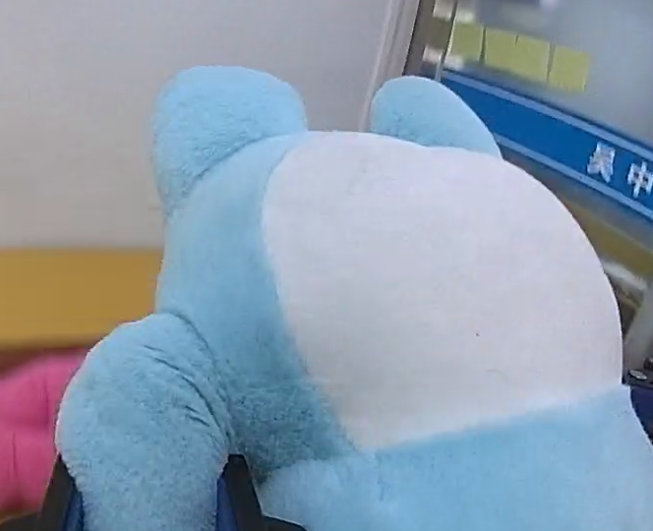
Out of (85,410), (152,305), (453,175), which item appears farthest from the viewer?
(152,305)

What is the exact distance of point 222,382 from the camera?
0.112 meters

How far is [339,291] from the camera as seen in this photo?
4.41 inches

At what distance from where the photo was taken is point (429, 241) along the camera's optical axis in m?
0.119

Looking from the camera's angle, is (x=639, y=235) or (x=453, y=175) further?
(x=639, y=235)

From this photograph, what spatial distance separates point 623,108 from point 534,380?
89.7 cm

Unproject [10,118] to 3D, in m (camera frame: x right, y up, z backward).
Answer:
(-0.415, 0.209, -0.725)

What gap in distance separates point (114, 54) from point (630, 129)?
0.779 meters

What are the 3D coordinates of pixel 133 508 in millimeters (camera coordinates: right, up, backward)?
(-31, -41, -93)

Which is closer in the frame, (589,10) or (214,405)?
(214,405)

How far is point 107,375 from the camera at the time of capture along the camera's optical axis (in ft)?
0.333

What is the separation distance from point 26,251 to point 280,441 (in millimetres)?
804

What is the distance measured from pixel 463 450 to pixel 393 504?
0.017m

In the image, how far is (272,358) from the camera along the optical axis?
0.110 metres

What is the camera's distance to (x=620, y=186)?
870 millimetres

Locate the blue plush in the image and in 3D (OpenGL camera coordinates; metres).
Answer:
[365,377], at (0.007, -0.020, -0.110)

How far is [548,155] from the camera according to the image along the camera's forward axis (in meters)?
0.965

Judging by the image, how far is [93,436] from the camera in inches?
3.78
